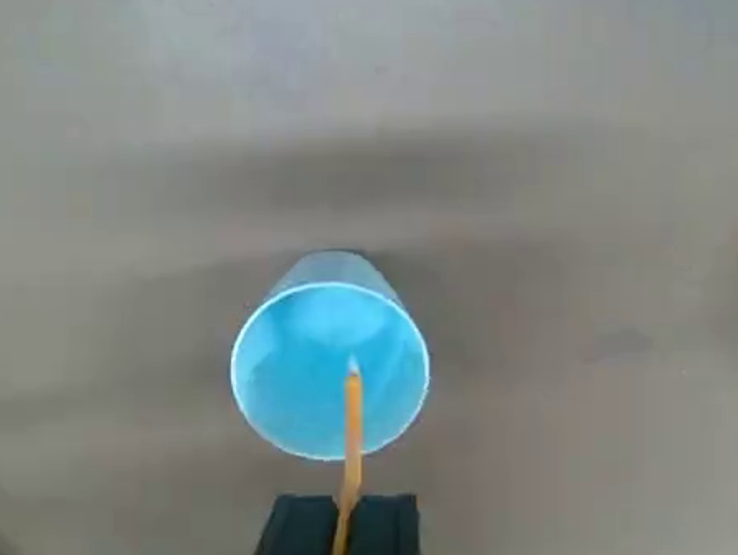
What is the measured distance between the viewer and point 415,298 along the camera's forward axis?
1.058 feet

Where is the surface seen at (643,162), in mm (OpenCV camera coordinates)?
(132, -55, 307)

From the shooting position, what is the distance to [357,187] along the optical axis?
1.001 ft

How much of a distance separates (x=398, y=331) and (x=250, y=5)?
153 mm

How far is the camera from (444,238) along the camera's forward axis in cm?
31.4

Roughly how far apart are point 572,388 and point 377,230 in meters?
0.139

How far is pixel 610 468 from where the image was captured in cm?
35.8

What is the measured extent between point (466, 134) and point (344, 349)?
0.119 meters

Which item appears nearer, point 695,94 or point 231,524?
point 695,94

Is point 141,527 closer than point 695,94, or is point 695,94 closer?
point 695,94

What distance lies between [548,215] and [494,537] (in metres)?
0.196

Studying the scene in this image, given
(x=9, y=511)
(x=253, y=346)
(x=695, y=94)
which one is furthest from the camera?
(x=9, y=511)

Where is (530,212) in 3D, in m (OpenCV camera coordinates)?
(0.079, -0.031, 0.312)

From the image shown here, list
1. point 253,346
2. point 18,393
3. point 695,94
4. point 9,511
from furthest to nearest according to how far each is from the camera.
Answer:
point 9,511
point 18,393
point 695,94
point 253,346

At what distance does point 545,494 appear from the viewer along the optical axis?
362 mm

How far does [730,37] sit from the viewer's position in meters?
0.291

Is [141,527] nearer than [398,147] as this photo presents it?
No

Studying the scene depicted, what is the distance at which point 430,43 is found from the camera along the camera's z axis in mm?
287

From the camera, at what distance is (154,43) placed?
283mm

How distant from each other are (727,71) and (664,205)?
0.212 ft

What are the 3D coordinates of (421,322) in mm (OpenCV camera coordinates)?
(27, 24, 326)

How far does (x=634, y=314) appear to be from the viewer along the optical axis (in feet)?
1.082

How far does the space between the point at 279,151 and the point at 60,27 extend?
0.337 feet
